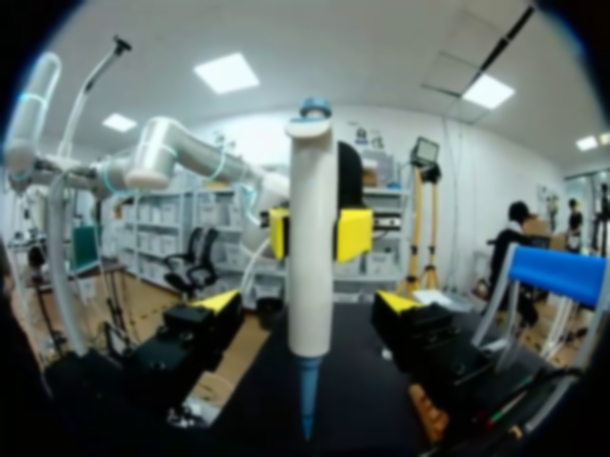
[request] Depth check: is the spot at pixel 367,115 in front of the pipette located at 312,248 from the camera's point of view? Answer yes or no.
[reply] no
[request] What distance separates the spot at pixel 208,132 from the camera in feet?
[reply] 8.6 ft
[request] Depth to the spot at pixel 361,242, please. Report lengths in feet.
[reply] 0.3 ft
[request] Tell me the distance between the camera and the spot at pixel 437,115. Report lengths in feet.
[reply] 7.1 ft
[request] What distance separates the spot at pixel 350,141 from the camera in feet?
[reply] 7.7 ft
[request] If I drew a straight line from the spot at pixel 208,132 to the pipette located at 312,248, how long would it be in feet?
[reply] 10.8 ft
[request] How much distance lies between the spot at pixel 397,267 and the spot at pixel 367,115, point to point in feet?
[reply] 6.4 ft
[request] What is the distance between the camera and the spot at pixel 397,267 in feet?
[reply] 6.8 ft
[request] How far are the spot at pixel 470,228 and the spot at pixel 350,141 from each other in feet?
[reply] 6.7 ft
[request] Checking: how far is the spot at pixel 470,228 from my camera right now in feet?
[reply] 6.9 ft
